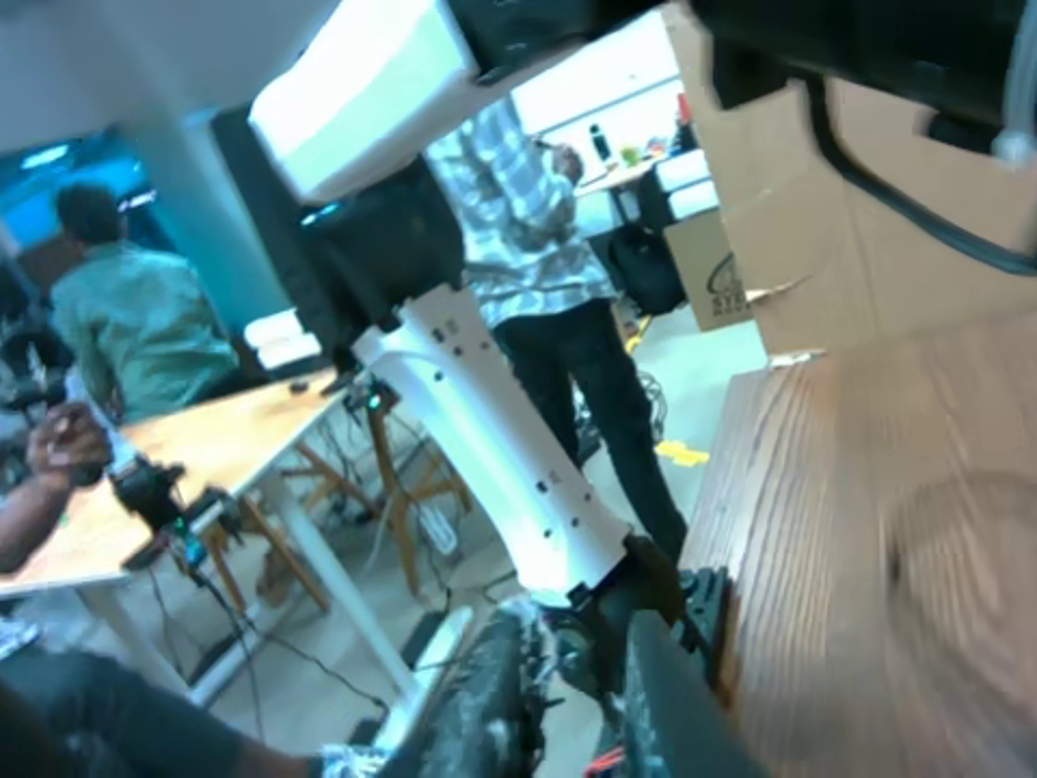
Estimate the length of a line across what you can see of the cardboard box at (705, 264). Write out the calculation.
Real span ≈ 54.6 cm
Edge pixels: (690, 219), (727, 325)
Apparent span = √((727 - 690)² + (325 - 219)²) = 112 px
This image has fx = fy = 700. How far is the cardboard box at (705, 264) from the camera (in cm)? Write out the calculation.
Distance from the camera = focal length × real span / apparent span = 700 × 54.6 / 112 = 341.2 cm
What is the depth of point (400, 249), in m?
0.372
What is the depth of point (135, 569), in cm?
105.1
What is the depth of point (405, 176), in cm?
37.0
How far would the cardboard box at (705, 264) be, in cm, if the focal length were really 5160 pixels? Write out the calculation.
Distance from the camera = focal length × real span / apparent span = 5160 × 54.6 / 112 = 2515.5 cm
